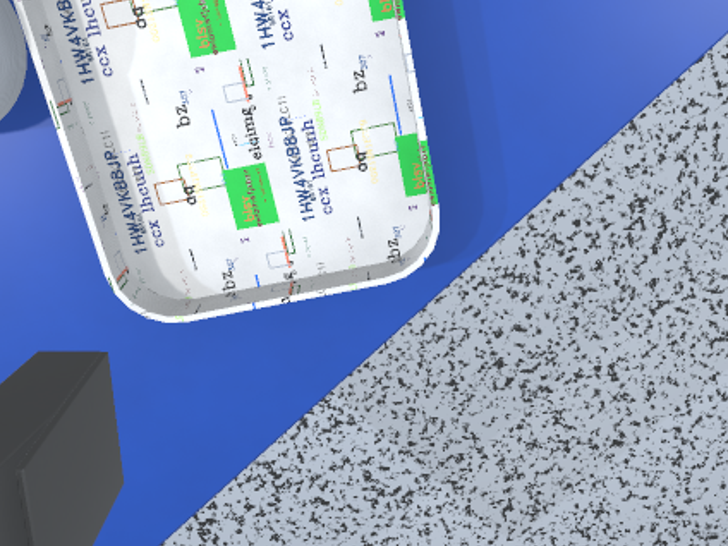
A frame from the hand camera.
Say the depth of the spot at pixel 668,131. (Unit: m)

1.16 m.

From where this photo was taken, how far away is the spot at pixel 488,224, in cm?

43 cm.

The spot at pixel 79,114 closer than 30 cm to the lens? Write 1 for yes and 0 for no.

0

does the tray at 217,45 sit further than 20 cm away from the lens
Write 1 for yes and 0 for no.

1

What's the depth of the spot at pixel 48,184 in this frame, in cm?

42 cm.

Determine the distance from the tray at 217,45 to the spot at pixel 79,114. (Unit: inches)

3 in.

